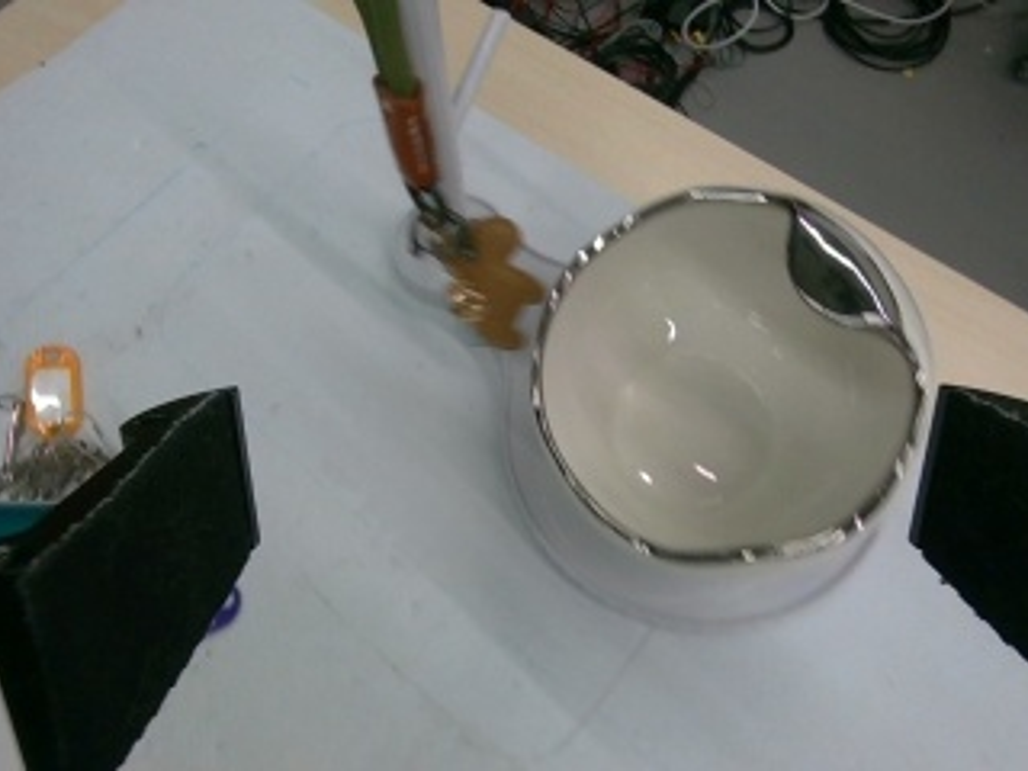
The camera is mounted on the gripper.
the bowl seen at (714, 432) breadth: 12 centimetres.
